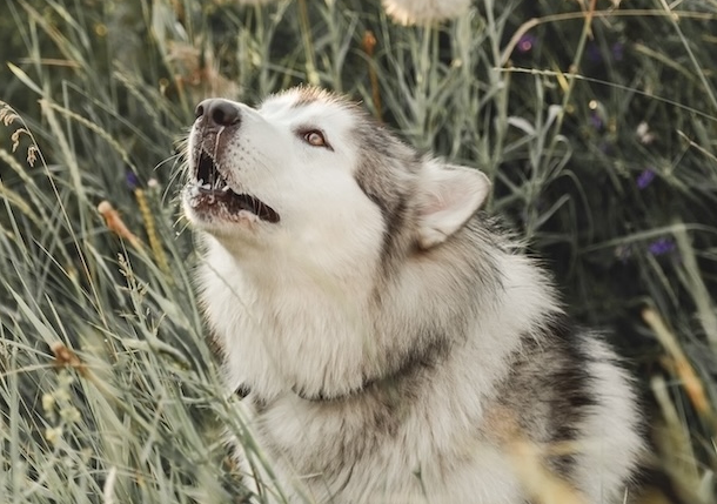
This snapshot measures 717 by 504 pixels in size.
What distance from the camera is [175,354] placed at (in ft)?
5.37

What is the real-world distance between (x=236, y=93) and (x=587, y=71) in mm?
1304

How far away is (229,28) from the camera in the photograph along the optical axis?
4.34 metres

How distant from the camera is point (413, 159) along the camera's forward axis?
2.89m

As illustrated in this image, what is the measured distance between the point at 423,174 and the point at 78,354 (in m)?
1.13

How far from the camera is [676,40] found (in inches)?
143

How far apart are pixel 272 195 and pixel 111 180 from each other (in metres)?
1.15

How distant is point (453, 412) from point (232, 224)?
0.65 m

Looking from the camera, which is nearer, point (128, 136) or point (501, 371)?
point (501, 371)

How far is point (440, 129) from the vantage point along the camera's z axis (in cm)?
390

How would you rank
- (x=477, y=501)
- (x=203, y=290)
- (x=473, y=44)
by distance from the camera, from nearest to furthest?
(x=477, y=501)
(x=203, y=290)
(x=473, y=44)

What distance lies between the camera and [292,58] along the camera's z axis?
3.99m

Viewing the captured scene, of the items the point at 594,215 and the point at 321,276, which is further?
the point at 594,215

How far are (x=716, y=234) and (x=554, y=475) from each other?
5.22 feet

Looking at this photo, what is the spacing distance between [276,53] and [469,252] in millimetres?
1873

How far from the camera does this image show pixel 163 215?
2.68 metres

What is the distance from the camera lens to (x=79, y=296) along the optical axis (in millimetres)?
2215

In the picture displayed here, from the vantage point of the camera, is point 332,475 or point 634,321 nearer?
point 332,475

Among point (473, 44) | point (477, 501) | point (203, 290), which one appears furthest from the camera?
point (473, 44)

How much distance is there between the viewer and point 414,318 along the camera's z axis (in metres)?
2.67

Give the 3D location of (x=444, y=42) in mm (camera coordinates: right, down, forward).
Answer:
(329, -795, 4296)

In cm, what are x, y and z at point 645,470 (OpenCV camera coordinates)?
(74, 57, 290)

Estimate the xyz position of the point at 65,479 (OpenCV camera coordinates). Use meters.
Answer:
(-0.60, 0.47, 2.31)
